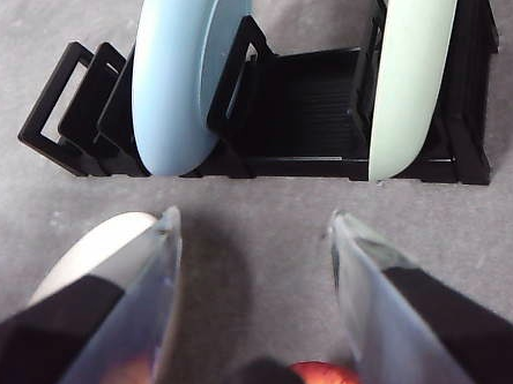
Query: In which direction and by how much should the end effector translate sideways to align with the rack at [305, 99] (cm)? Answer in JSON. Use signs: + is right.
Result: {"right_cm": 4.3}
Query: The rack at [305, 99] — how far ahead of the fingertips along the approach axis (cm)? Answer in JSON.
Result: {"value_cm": 30.8}
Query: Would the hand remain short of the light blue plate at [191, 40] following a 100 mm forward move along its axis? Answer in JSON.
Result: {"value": true}
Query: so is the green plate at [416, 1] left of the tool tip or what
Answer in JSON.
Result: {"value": false}
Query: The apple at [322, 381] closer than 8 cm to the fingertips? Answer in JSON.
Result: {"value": false}
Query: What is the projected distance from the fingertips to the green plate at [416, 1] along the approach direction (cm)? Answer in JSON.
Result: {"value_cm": 10.7}
